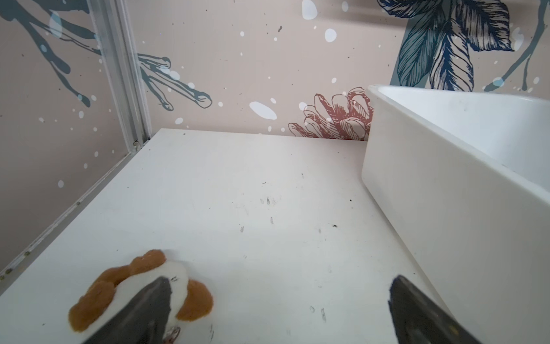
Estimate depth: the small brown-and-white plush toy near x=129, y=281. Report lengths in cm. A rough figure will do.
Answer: 19 cm
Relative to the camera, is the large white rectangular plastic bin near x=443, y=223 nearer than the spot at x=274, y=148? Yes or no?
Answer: Yes
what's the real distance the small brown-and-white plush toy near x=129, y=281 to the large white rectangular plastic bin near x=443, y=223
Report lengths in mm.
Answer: 274 mm
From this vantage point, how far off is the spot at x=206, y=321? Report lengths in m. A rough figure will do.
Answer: 0.20 m
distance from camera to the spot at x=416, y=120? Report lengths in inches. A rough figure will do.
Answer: 8 in
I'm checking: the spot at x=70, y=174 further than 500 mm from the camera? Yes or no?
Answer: No
